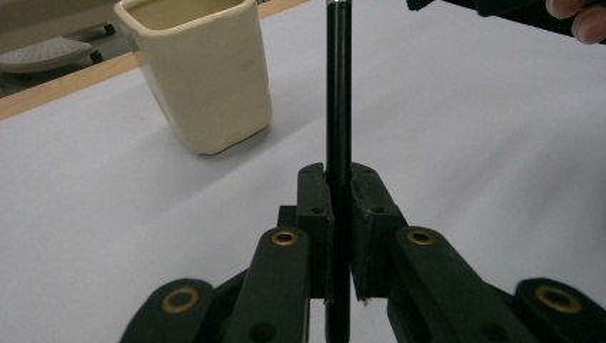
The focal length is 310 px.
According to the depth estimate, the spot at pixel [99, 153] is 272 mm from the camera.
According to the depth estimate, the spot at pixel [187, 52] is 191 mm from the camera.
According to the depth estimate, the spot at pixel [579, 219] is 207 mm from the camera.
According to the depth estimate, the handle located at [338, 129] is 81 mm from the camera.
